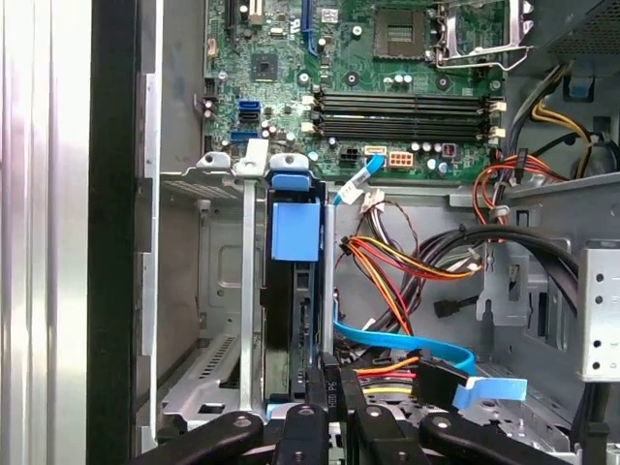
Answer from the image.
Operator: Tell me the distance from the viewpoint to the surface at x=204, y=288.
a) 12.9 inches b) 22.9 inches
Robot: a)
Operator: Tell me the distance from the viewpoint to the surface at x=60, y=87.
a) 12.9 inches b) 5.9 inches c) 8.7 inches
Robot: a)
Operator: Tell me the distance from the viewpoint to the surface at x=198, y=338.
a) 23.8 inches b) 3.2 inches c) 6.2 inches d) 12.2 inches
Robot: d)
Operator: Tell me the distance from the viewpoint to the surface at x=287, y=394.
a) 7.0 inches b) 14.8 inches c) 1.6 inches d) 3.3 inches
Robot: a)
Operator: Tell me the distance from the viewpoint to the surface at x=449, y=50.
a) 12.1 inches b) 51.4 inches c) 24.9 inches
Robot: a)
Operator: Tell me the distance from the viewpoint to the surface at x=201, y=315.
a) 12.9 inches b) 8.8 inches
Robot: a)
Operator: How much distance separates the camera from the surface at x=294, y=303?
a) 7.1 inches b) 33.9 inches c) 15.5 inches
Robot: a)
Operator: Measure the surface at x=198, y=338 to the surface at x=60, y=87, straight line.
a) 20.7 inches b) 9.7 inches
Robot: b)
